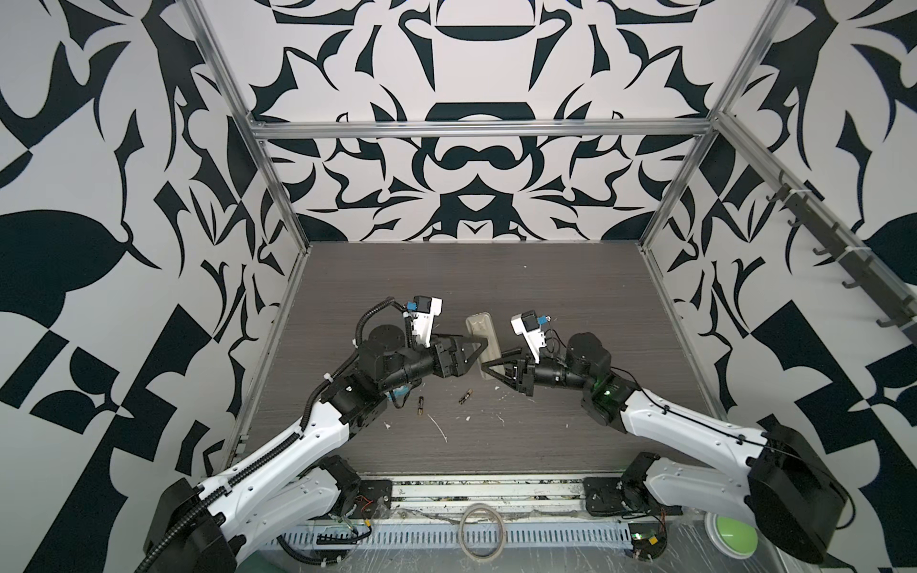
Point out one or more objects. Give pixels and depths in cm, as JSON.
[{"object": "coiled beige cable", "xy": [482, 504], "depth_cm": 76.8}]
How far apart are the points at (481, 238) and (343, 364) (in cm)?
77.6
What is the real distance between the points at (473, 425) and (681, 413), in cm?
46.1
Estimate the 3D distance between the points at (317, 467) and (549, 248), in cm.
94.0
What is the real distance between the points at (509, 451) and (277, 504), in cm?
48.2
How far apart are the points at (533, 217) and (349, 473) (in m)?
0.905
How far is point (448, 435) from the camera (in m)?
0.845
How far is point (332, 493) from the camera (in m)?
0.622
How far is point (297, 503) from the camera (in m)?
0.559
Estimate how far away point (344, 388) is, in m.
0.564
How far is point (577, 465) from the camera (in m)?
0.801
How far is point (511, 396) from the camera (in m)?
0.896
